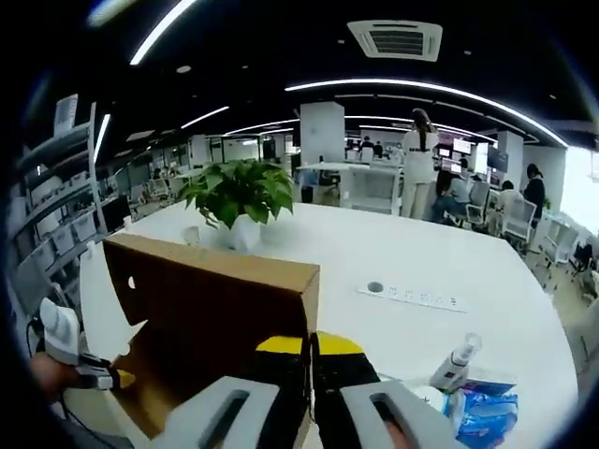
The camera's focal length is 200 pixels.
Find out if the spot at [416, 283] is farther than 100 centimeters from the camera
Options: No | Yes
No
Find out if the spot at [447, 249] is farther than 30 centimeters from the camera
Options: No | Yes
Yes
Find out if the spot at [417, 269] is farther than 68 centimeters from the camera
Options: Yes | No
No
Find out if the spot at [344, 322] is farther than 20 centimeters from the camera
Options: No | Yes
Yes
